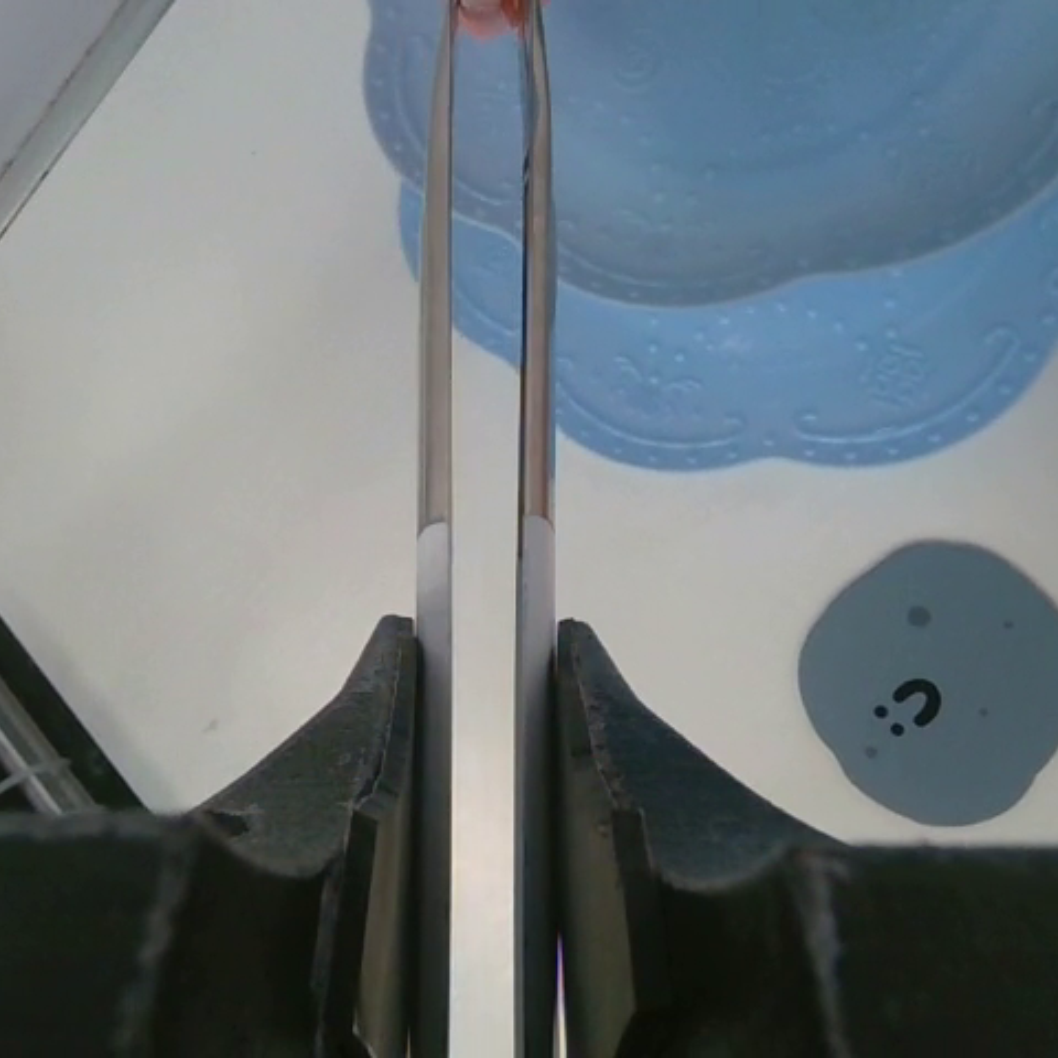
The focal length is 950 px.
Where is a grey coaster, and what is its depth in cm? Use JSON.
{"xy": [935, 666], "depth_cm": 30.7}
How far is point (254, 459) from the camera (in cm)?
38.6
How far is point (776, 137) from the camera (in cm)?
21.1
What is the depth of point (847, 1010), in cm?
3.1
